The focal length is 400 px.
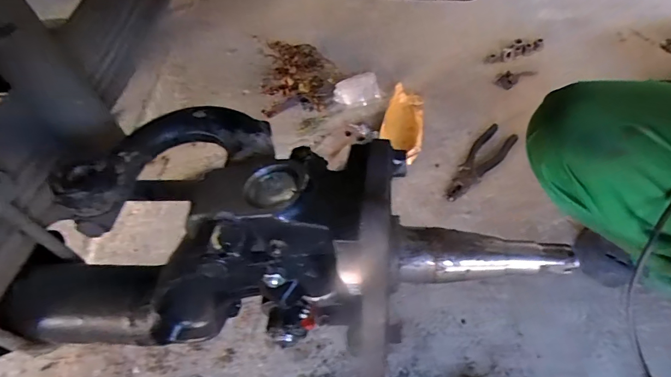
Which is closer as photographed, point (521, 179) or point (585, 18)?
point (521, 179)

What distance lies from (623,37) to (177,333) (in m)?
1.068

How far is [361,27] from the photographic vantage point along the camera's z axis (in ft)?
3.211

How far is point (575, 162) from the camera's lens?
34.0 centimetres

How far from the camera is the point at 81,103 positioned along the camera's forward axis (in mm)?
363

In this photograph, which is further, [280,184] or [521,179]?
[521,179]

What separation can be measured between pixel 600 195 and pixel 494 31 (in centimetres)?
70.4

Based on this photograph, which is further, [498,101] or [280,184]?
[498,101]

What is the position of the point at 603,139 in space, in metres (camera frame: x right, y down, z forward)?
(0.235, -0.043, 0.327)

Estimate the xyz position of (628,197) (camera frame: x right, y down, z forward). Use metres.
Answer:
(0.263, 0.008, 0.335)

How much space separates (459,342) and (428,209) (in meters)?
0.220

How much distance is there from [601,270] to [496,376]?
0.219 metres

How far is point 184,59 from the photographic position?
3.214ft

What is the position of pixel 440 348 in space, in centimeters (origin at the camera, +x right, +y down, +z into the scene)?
(15.0, 22.4, 57.1)

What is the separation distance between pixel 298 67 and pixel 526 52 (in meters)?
0.513

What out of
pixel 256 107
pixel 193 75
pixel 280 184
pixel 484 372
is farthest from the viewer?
pixel 193 75

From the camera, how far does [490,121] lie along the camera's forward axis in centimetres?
77.6

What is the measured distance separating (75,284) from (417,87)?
0.681m

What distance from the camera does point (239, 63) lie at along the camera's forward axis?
0.964m

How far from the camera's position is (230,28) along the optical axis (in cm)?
100.6

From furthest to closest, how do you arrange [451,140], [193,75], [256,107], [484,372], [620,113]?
[193,75]
[256,107]
[451,140]
[484,372]
[620,113]

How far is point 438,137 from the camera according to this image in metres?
0.777

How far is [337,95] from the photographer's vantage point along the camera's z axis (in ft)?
2.747
